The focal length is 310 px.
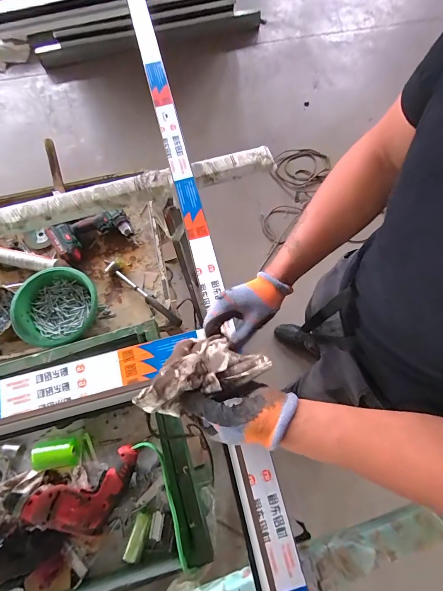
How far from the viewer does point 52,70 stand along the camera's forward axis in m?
2.09

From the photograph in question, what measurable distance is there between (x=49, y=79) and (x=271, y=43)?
1578 mm

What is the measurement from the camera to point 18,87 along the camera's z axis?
2052 mm

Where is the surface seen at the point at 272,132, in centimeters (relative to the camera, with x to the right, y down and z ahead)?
(32.5, -104.6, 195.5)

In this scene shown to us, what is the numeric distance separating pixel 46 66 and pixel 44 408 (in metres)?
2.51

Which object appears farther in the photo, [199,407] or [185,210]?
[185,210]

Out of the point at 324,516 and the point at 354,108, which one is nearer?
the point at 324,516

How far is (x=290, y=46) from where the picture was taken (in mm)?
2228

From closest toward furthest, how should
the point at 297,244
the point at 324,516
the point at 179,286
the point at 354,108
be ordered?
the point at 297,244, the point at 324,516, the point at 179,286, the point at 354,108

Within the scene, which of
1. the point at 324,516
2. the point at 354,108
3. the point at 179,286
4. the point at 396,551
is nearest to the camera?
the point at 396,551

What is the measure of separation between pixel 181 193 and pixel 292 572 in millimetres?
701

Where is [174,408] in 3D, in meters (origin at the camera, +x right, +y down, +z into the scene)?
(-0.058, 0.141, 0.382)

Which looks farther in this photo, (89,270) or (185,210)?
(89,270)

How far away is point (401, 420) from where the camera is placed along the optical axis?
0.34 meters

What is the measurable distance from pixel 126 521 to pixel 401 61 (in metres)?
2.64

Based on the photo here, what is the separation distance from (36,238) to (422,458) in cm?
111.0

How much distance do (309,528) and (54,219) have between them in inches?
36.93

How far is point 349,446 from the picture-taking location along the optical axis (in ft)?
1.07

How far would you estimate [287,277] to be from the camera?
45.4cm

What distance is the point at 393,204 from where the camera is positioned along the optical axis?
0.32m

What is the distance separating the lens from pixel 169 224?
0.91m

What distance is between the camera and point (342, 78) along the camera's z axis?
1.97 meters

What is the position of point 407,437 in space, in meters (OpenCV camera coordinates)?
(0.195, 0.149, 0.321)
